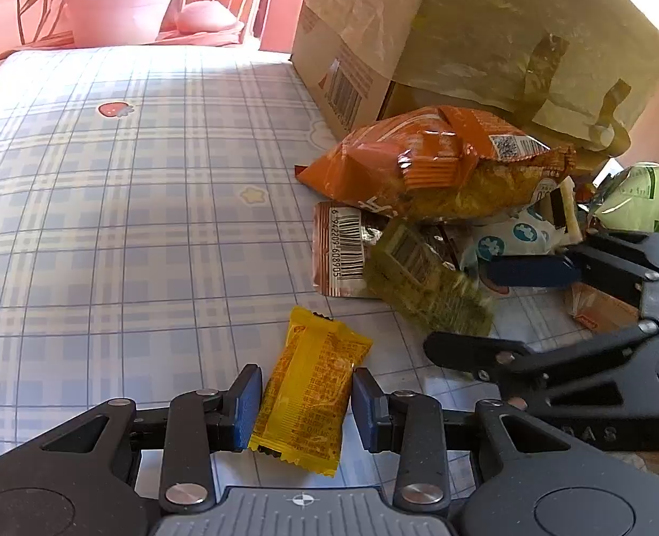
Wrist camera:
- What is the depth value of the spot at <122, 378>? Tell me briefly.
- The spot at <122, 378> is at a depth of 141 mm.
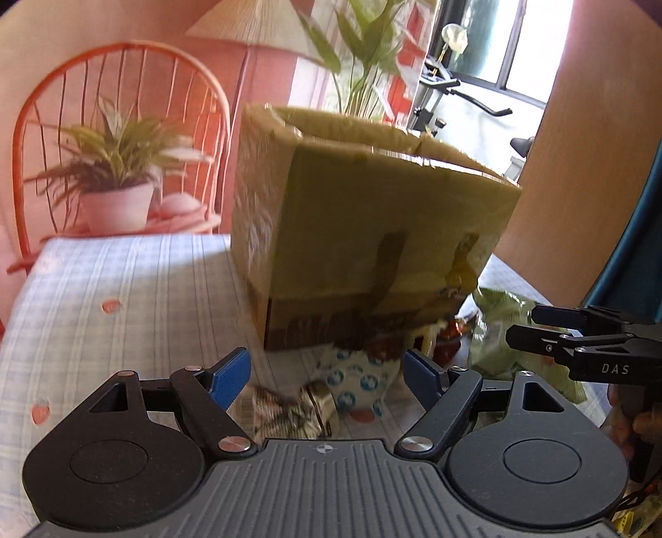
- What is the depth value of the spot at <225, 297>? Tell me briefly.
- The spot at <225, 297> is at a depth of 350 mm.
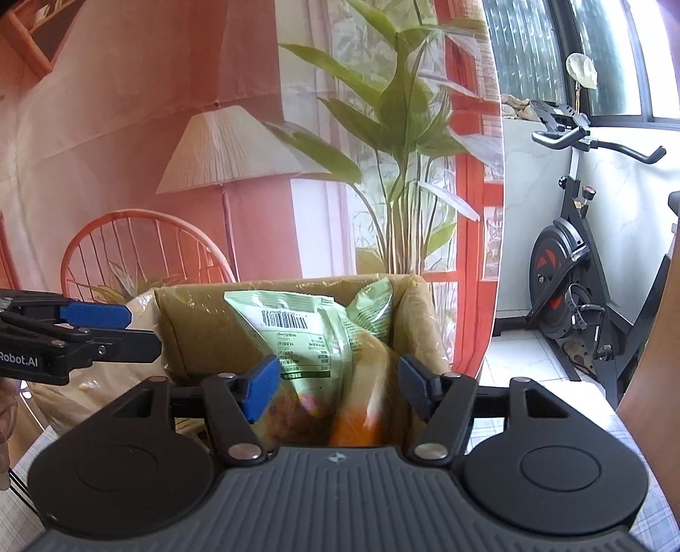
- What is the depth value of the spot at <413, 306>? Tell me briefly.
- The spot at <413, 306> is at a depth of 241 mm.
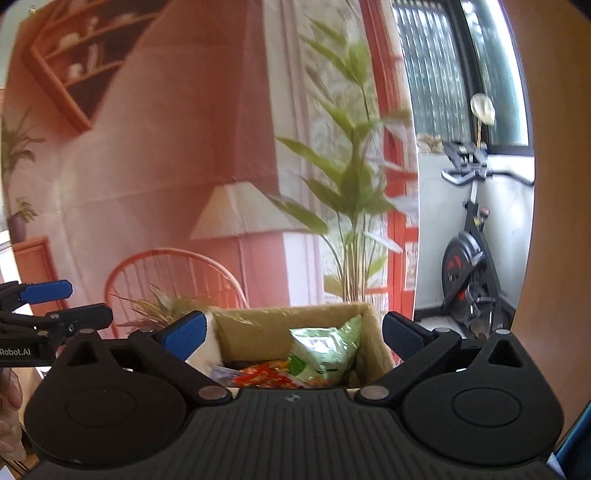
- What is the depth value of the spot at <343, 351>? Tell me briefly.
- The spot at <343, 351> is at a depth of 390 mm.
